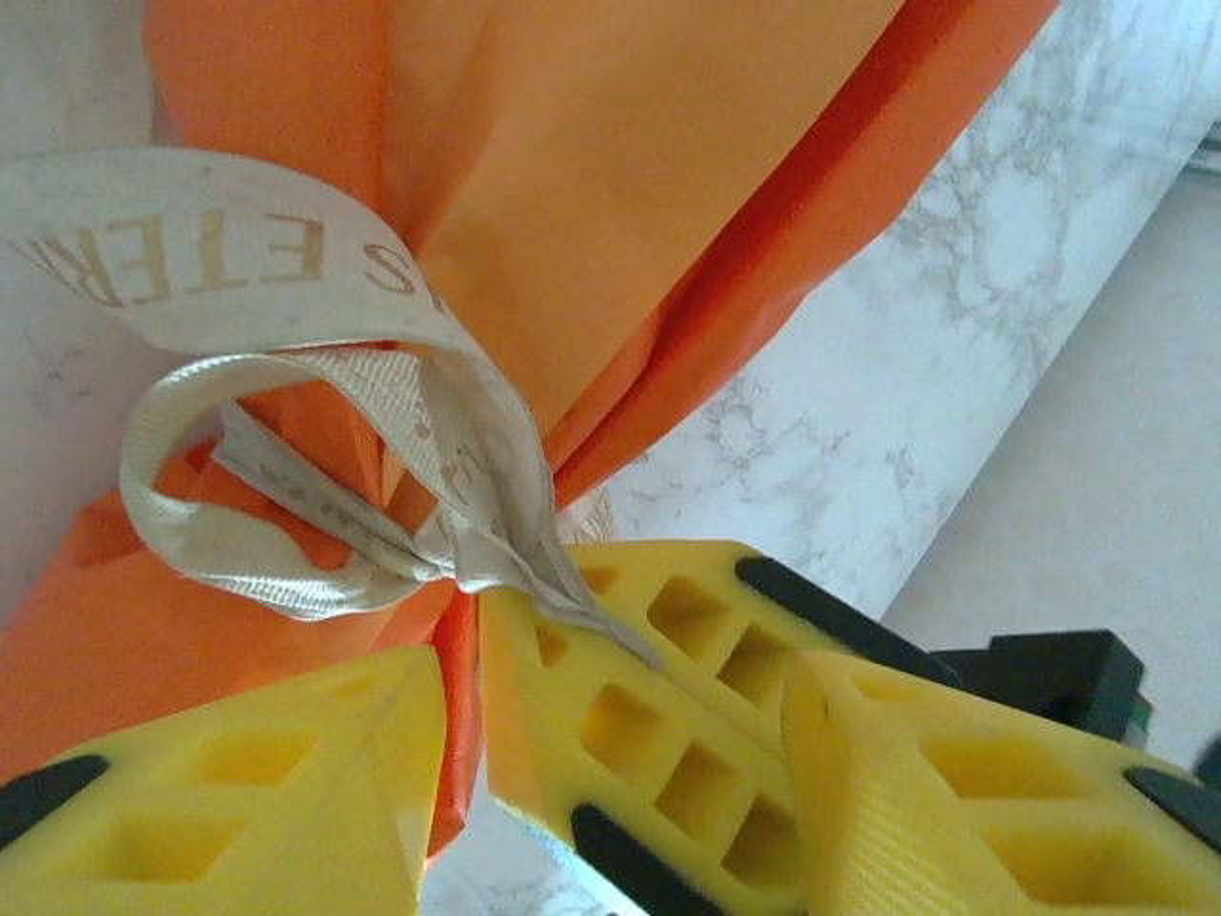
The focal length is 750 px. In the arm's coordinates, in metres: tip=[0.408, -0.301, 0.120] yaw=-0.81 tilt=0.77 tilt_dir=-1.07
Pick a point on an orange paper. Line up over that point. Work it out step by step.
Orange paper: at (630, 193)
Spot straight below the gripper: (542, 618)
Gap right in the image ~ 0.036 m
Gap up in the image ~ 0.045 m
Image right, in the arm's axes = (cos(yaw), sin(yaw)) = (cos(-0.81), sin(-0.81)) = (0.689, -0.724)
Image up, in the arm's axes = (-sin(yaw), cos(yaw)) = (0.724, 0.689)
Move = gap right * image right + gap up * image up = 0.036 * (0.689, -0.724) + 0.045 * (0.724, 0.689) = (0.057, 0.005) m
Goal = tip + move = (0.408, -0.301) + (0.057, 0.005) = (0.465, -0.296) m
Length of the move = sqrt(0.057**2 + 0.005**2) = 0.057 m
Lined up to begin with (within 0.02 m)? 0.057 >= 0.02, so no
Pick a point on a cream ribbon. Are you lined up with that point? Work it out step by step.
Cream ribbon: at (287, 268)
Spot straight below the gripper: (542, 618)
Gap right in the image ~ -0.011 m
Gap up in the image ~ 0.046 m
Image right, in the arm's axes = (cos(yaw), sin(yaw)) = (cos(-0.81), sin(-0.81)) = (0.689, -0.724)
Image up, in the arm's axes = (-sin(yaw), cos(yaw)) = (0.724, 0.689)
Move = gap right * image right + gap up * image up = -0.011 * (0.689, -0.724) + 0.046 * (0.724, 0.689) = (0.026, 0.040) m
Goal = tip + move = (0.408, -0.301) + (0.026, 0.040) = (0.434, -0.261) m
Length of the move = sqrt(0.026**2 + 0.040**2) = 0.048 m
Lined up (within 0.02 m)? 0.048 >= 0.02, so no
